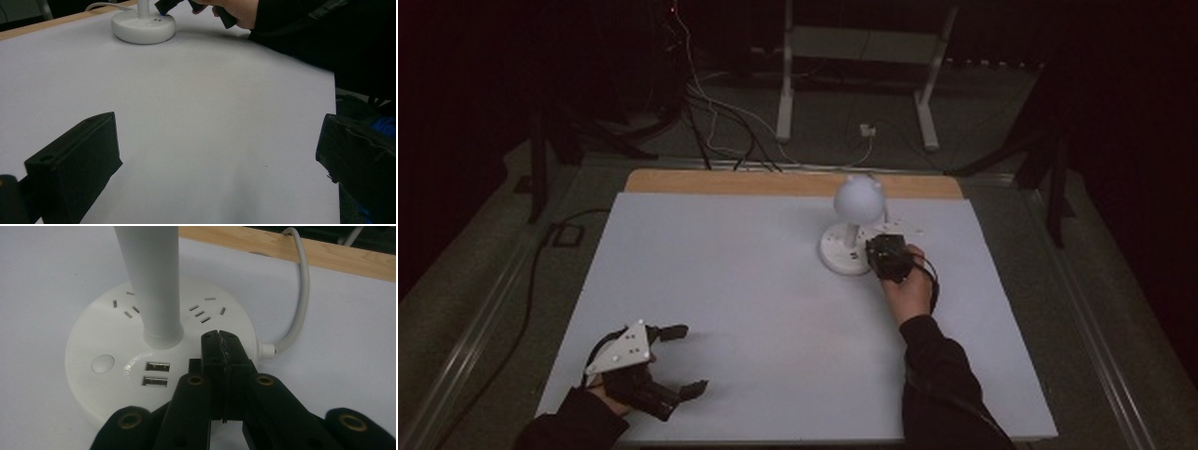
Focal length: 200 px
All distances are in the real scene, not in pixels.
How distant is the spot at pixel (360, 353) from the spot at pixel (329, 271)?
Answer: 105 mm
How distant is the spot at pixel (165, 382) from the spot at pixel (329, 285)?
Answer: 198 mm
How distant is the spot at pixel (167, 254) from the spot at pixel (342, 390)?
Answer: 147 mm
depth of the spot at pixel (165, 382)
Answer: 108 mm
